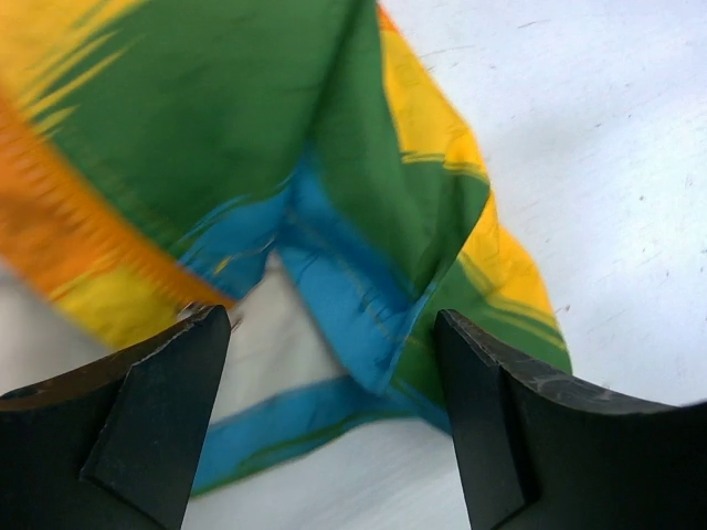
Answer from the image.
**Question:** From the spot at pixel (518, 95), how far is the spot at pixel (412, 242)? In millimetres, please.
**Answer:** 107 millimetres

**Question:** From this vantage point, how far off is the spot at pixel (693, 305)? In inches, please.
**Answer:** 9.2 inches

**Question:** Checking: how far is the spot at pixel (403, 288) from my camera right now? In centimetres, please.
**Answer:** 15.8 centimetres

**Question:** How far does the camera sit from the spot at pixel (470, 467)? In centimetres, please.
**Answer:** 10.8 centimetres

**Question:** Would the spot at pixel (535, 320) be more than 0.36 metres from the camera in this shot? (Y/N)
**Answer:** N

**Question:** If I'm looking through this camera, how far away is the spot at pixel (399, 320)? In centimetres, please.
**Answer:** 16.2 centimetres

